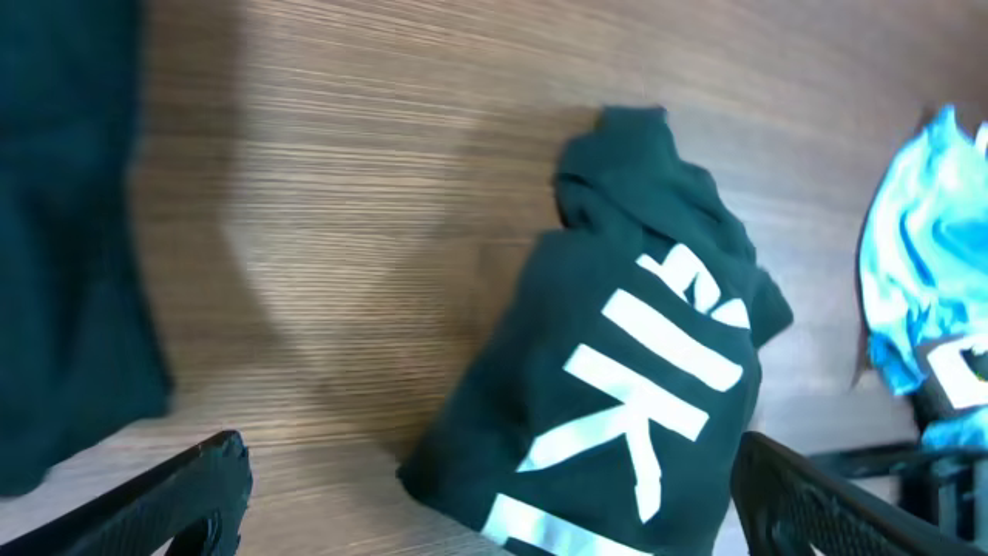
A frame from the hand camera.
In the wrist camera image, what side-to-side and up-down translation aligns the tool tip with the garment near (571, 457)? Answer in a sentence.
The in-plane displacement between the gripper axis and the garment near (571, 457) amounts to 0.034 m to the right and 0.091 m down.
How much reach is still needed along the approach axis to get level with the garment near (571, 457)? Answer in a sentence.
Looking down the gripper's axis, the fingertips are behind the garment near (571, 457) by 0.088 m.
